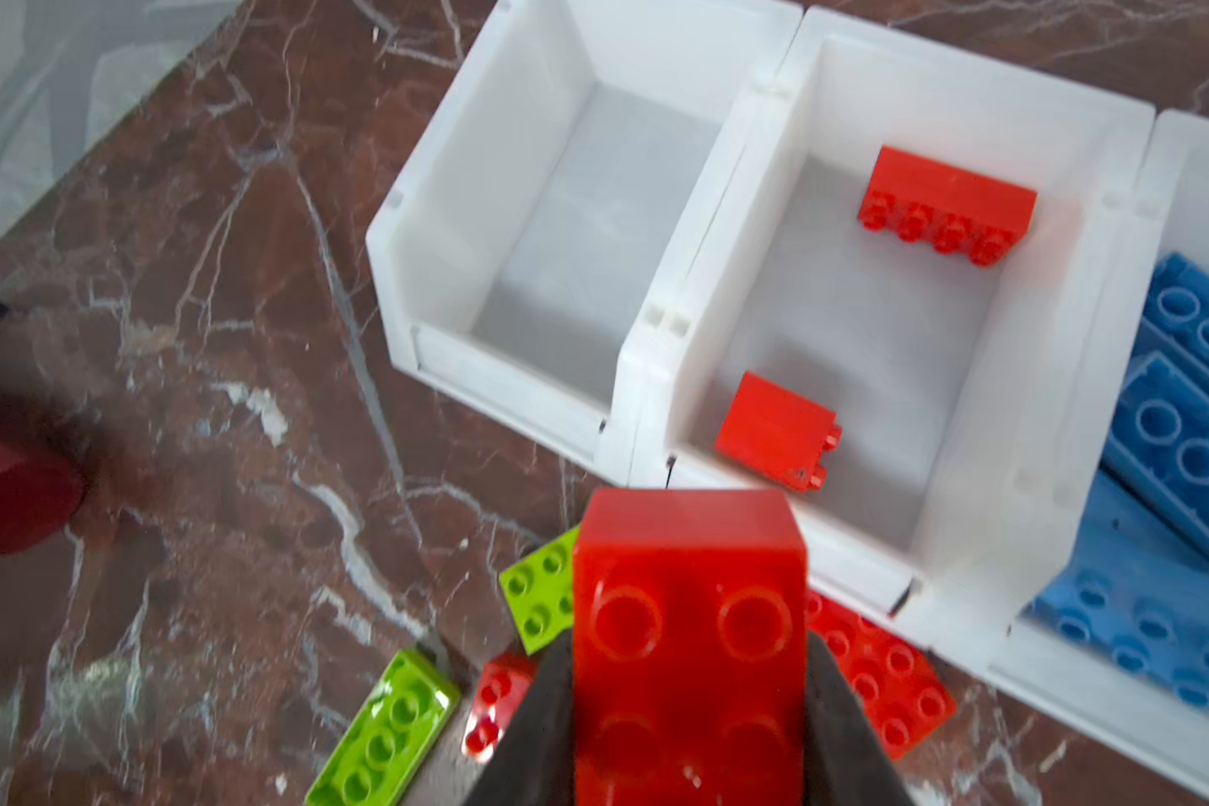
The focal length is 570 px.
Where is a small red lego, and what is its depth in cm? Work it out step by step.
Pixel: (935, 202)
Opposite edges: (868, 183), (1024, 234)
Size in pixels = sqrt((1024 - 868)^2 + (234 - 183)^2) = 164 px
Physical size ≈ 6.4 cm
Depth = focal length * physical size / size in pixels = 570 * 6.4 / 164 = 22.2 cm
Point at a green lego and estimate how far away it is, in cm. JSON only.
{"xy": [356, 792], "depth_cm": 23.5}
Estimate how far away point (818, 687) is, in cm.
7.6
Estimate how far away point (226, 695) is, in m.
0.261
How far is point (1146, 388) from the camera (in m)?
0.196
